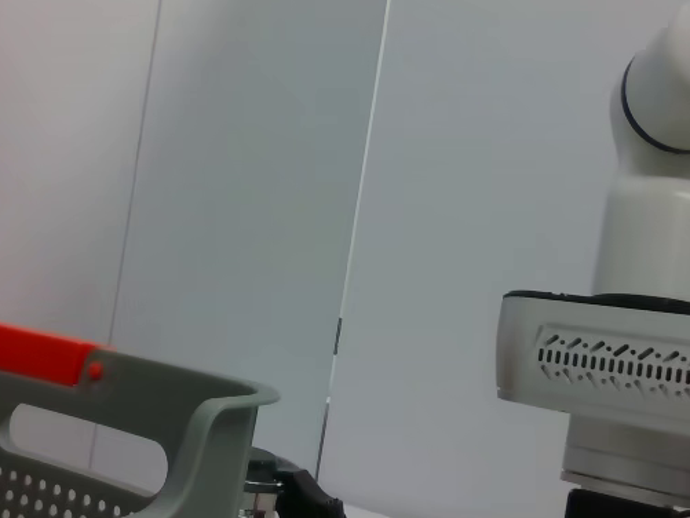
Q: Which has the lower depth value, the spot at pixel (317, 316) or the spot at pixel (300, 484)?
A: The spot at pixel (300, 484)
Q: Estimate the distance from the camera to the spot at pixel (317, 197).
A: About 88.5 cm
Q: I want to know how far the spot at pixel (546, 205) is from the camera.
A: About 89.7 cm
